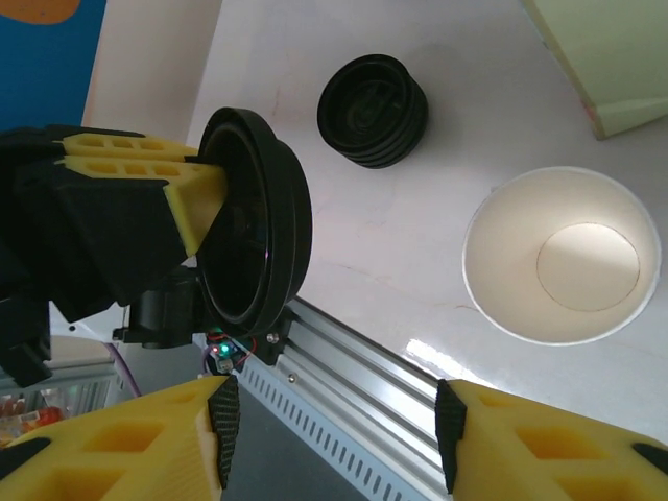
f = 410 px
- i need the depth for the spot at x=62, y=330
No need to be exact.
- 36 cm.
- How far is the spot at x=407, y=153 from me, looking through this camera? No need to be exact.
- 37 cm.
- Distance, the spot at x=455, y=370 to the spot at x=396, y=368? No need to be exact.
- 6 cm.
- Distance of the spot at x=282, y=38 relative to the spot at x=610, y=450? No need to be exact.
- 56 cm.
- What's the 3D distance the spot at x=186, y=200 to the spot at x=62, y=330? No need to be exact.
- 29 cm.
- Farther one, the spot at x=610, y=450 or the spot at x=396, y=368?
- The spot at x=396, y=368.
